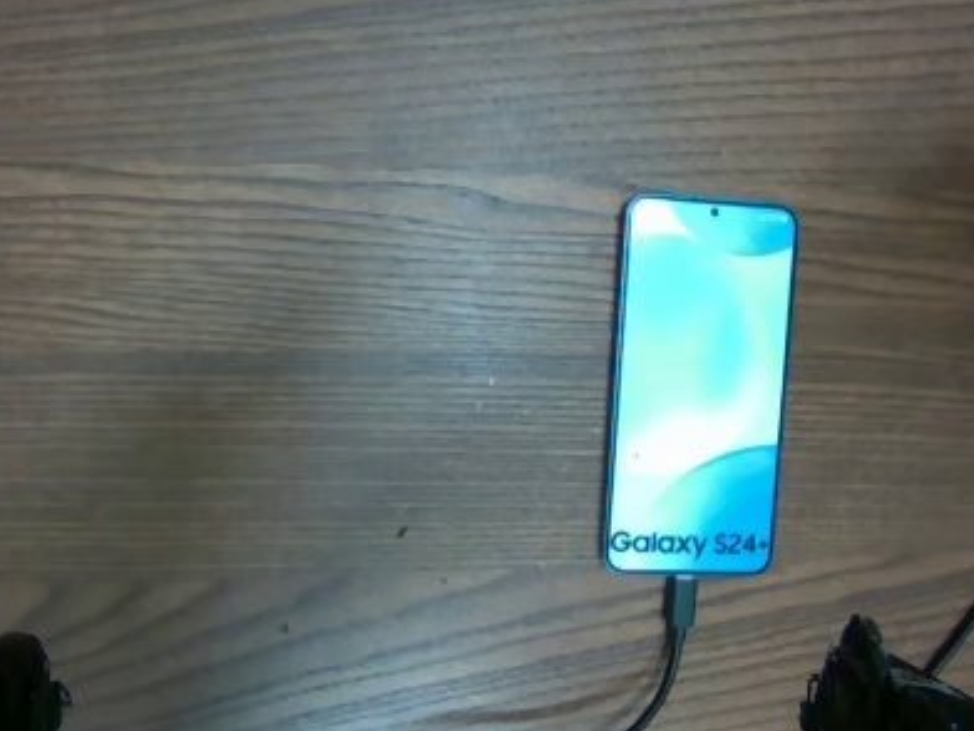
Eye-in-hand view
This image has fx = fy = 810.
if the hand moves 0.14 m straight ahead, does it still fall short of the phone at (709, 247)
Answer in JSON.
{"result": true}
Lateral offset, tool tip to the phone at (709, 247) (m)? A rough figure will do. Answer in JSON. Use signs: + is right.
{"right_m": 0.11}
